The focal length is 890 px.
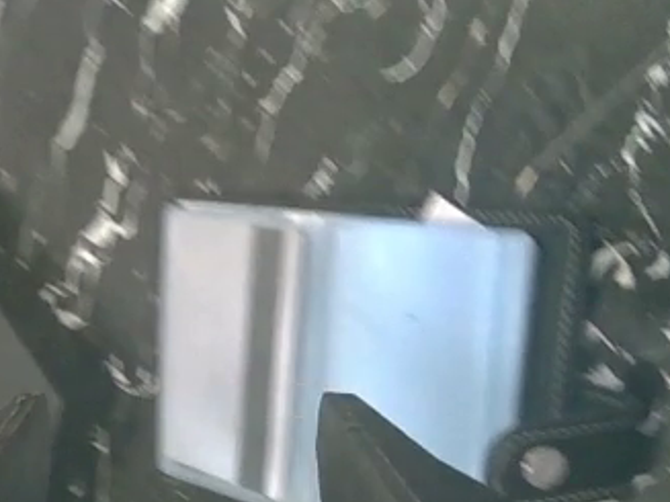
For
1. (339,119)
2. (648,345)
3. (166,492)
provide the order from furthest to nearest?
(166,492) > (339,119) > (648,345)

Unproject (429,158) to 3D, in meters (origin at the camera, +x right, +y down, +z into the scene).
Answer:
(0.025, -0.025, 0.257)

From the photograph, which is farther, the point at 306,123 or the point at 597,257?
the point at 306,123

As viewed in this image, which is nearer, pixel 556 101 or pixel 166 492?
pixel 556 101

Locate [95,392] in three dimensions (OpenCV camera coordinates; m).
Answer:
(-0.101, 0.059, 0.361)

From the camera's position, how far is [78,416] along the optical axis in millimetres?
369

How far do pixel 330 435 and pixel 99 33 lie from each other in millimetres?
273

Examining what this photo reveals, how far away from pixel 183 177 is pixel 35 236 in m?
0.11

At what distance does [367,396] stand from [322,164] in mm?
73

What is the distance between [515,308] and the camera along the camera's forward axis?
23.0cm

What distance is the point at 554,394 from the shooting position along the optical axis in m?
0.23

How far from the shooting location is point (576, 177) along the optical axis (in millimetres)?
230

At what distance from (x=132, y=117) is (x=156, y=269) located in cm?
6.0

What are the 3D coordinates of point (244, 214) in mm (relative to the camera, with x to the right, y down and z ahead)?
(-30, -12, 289)

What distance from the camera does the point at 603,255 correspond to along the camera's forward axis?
226mm

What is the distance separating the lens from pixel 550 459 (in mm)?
218

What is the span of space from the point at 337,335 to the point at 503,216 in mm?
59

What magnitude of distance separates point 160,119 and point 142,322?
0.08 m

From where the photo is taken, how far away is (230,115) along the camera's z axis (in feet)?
1.01

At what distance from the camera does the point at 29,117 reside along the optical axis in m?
0.39

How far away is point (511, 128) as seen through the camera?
0.24m

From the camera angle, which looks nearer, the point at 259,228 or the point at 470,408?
the point at 470,408

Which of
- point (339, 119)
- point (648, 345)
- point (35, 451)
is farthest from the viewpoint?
point (339, 119)
